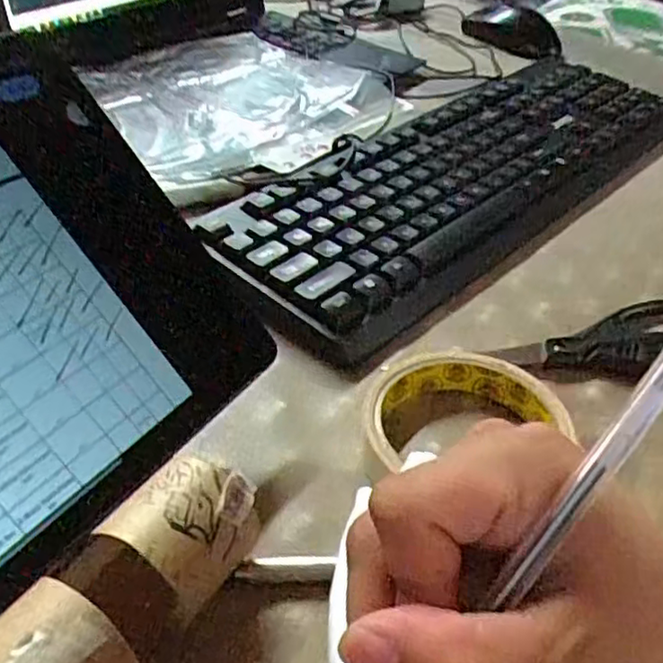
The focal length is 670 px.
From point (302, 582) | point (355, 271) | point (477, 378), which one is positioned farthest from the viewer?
point (355, 271)

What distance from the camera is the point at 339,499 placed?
0.902 ft

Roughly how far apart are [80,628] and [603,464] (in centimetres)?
14.4

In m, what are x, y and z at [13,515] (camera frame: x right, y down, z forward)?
(-0.096, 0.056, 0.202)

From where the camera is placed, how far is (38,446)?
0.701ft

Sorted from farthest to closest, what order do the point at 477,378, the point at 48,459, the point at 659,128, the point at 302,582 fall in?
1. the point at 659,128
2. the point at 477,378
3. the point at 302,582
4. the point at 48,459

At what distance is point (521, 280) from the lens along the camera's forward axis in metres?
0.406

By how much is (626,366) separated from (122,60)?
47.8cm

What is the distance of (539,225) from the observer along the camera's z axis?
0.451 m

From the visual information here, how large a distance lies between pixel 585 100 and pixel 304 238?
1.092 feet

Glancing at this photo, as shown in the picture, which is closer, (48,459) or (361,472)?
(48,459)

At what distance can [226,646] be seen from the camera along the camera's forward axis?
0.224 m

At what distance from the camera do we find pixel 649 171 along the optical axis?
538 millimetres

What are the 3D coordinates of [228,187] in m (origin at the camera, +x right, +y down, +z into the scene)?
(-0.068, -0.095, 0.442)

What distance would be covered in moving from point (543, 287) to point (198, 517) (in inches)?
10.66

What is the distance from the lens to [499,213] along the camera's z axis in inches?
17.44

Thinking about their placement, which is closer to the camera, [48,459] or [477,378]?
[48,459]

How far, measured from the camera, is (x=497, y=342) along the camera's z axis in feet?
1.200

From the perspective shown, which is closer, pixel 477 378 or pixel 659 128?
pixel 477 378

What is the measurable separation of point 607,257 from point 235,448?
280 millimetres

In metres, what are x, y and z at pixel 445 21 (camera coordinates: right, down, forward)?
(0.131, -0.358, 0.771)

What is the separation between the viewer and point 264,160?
0.491 m

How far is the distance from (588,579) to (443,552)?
0.034 meters
